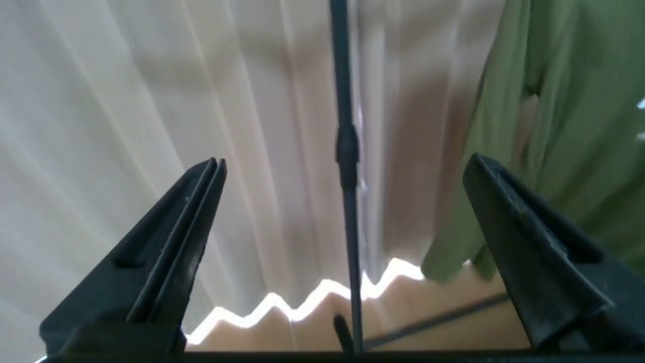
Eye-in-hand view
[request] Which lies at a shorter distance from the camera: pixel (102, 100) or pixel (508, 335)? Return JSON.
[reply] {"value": "pixel (102, 100)"}
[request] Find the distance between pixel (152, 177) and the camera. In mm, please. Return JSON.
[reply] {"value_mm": 613}
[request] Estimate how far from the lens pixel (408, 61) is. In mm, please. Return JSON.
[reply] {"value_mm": 608}
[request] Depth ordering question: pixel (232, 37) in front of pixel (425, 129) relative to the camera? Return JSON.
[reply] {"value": true}
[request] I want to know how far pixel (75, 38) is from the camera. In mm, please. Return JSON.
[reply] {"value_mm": 442}
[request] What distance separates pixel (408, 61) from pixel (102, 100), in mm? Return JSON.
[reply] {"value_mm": 519}
